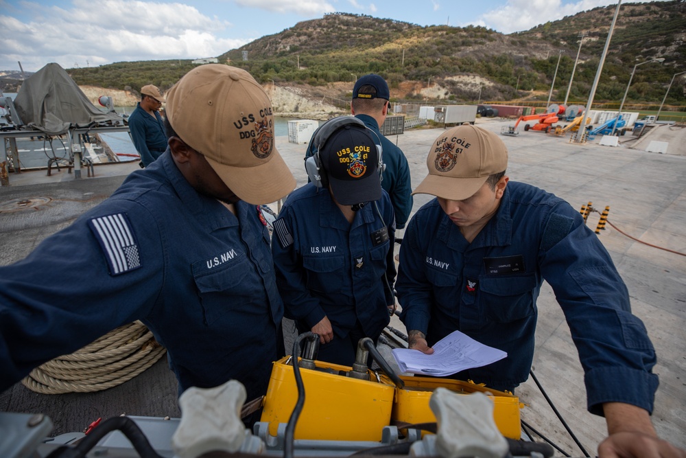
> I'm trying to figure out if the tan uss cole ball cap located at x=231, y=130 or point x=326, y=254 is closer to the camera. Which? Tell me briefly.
The tan uss cole ball cap located at x=231, y=130 is closest.
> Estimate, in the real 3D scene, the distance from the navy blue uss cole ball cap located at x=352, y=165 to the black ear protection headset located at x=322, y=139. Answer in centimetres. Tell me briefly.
They're about 10.8 centimetres apart.
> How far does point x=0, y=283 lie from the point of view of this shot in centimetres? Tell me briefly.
Approximately 50.7 centimetres.
